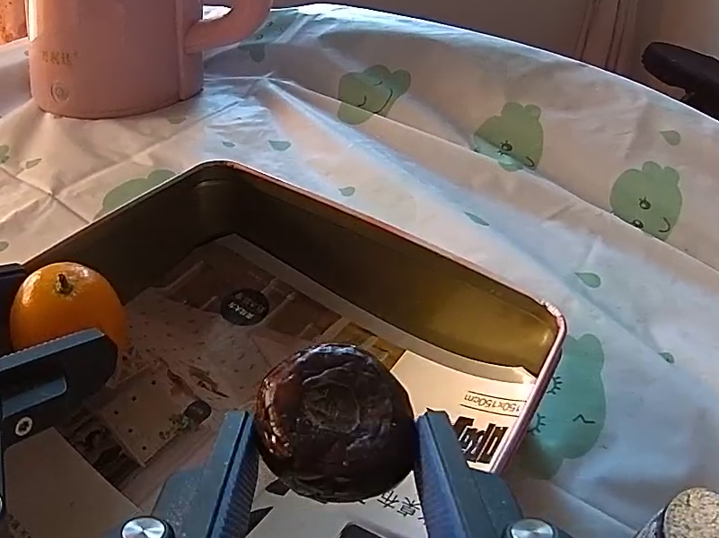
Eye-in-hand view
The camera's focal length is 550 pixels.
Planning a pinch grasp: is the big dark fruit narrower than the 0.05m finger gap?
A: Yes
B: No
A
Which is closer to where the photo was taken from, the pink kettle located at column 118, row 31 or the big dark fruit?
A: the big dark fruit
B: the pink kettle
A
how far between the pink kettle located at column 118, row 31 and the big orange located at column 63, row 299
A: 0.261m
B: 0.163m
A
